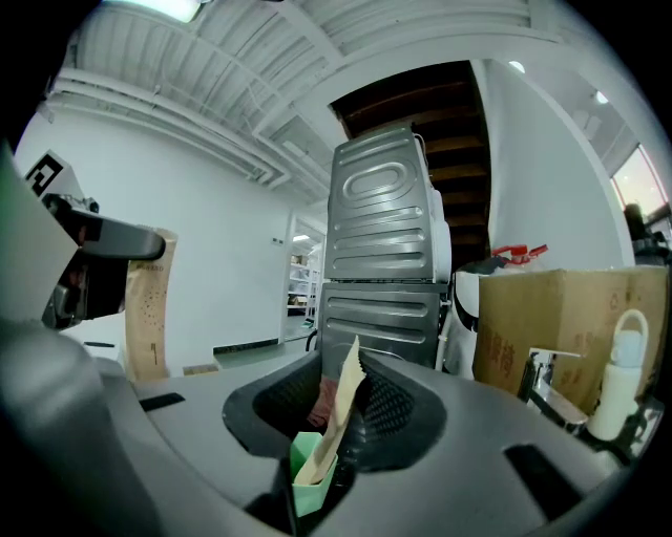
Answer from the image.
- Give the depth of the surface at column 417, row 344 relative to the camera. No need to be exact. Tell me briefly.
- About 0.5 metres from the camera.
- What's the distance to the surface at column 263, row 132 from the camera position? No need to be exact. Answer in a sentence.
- The surface at column 263, row 132 sits about 1.2 metres away.
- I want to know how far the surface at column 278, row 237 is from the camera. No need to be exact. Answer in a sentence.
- The camera is 2.1 metres from the surface at column 278, row 237.
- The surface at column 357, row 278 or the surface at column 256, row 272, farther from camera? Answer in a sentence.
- It's the surface at column 256, row 272.
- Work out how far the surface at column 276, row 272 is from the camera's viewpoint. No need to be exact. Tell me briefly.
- Close to 2.1 metres.
